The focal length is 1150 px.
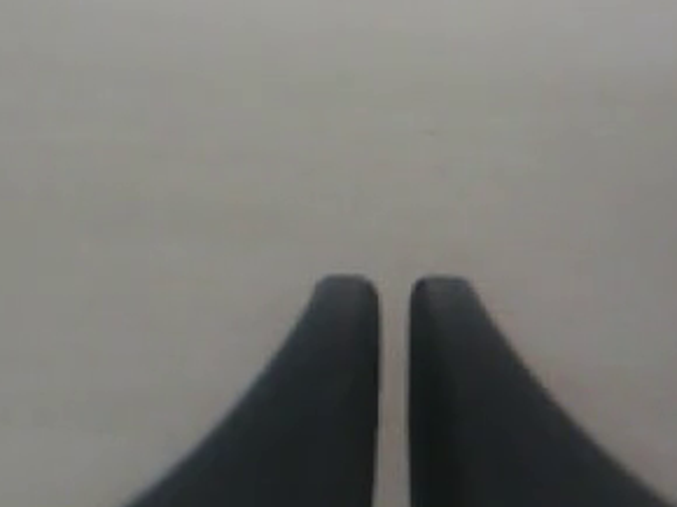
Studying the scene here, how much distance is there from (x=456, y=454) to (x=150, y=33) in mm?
359

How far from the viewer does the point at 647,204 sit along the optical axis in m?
0.335

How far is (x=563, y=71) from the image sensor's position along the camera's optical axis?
1.293ft

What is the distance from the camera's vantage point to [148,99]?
383 mm

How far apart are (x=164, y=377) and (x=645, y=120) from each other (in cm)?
17.9

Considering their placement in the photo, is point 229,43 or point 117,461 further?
point 229,43

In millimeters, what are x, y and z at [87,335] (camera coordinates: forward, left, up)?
(299, 63, -20)

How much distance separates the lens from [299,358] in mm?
95

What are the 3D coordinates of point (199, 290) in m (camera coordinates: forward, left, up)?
(0.310, 0.036, -0.009)

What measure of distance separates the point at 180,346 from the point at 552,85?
0.165 metres

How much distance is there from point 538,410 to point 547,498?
0.013 meters

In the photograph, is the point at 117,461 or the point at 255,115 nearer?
the point at 117,461

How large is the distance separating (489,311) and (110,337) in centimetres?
9.6

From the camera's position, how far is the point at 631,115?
37.1 centimetres

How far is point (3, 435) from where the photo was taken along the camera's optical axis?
0.275 m

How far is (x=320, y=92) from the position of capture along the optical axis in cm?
38.5

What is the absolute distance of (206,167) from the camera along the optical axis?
353 millimetres

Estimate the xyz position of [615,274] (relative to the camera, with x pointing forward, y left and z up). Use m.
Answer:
(0.311, -0.075, -0.006)

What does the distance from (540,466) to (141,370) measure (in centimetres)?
21.9

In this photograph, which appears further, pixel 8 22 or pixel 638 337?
pixel 8 22

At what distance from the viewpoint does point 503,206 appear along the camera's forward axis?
0.335 metres
